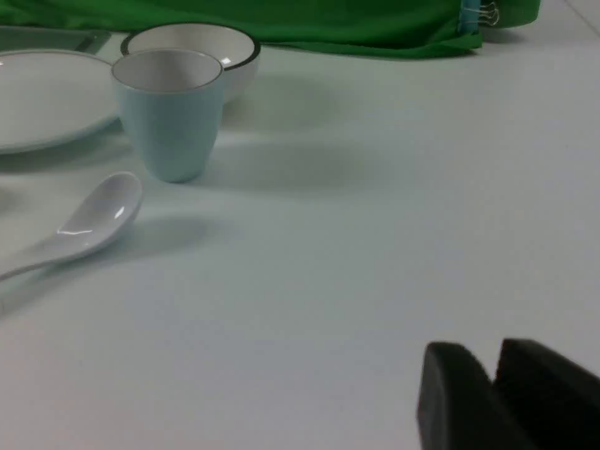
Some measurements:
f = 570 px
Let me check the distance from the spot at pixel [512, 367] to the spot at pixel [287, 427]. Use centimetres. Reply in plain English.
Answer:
The estimated distance from the spot at pixel [287, 427] to the spot at pixel [512, 367] is 16.9 cm.
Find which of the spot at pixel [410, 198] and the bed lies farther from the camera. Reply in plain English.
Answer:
This photo doesn't show any bed.
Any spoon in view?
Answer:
yes
